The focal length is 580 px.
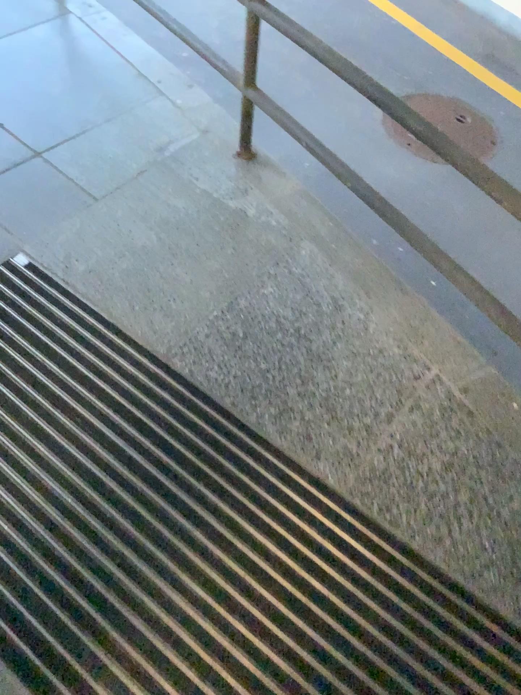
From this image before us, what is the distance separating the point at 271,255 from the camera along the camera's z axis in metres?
1.67

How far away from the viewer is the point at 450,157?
108 cm

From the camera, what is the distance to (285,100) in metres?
3.85

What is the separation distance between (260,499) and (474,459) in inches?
19.9

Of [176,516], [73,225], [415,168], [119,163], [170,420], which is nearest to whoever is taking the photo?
[176,516]

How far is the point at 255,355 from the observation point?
1453 millimetres

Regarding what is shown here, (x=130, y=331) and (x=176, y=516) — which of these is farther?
(x=130, y=331)

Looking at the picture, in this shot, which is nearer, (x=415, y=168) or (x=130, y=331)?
(x=130, y=331)

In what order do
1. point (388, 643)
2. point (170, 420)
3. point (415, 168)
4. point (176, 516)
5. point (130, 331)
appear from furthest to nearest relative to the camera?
point (415, 168) > point (130, 331) > point (170, 420) > point (176, 516) > point (388, 643)

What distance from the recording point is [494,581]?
117cm

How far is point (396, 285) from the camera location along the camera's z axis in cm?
167

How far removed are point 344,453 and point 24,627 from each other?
72cm

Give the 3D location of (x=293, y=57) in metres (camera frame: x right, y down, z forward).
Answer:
(0.23, -1.94, 3.96)

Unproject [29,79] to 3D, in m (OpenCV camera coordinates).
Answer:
(-0.83, -0.95, 2.10)

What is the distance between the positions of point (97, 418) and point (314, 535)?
545 mm

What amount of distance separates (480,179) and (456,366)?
53cm

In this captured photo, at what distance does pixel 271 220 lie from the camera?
176 cm

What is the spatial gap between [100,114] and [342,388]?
132 centimetres

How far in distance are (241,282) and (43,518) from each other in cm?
77

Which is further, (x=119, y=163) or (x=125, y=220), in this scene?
(x=119, y=163)

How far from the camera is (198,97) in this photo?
213 cm

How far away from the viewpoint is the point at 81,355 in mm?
1407

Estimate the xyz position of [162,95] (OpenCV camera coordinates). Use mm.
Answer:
(-351, -892, 2104)
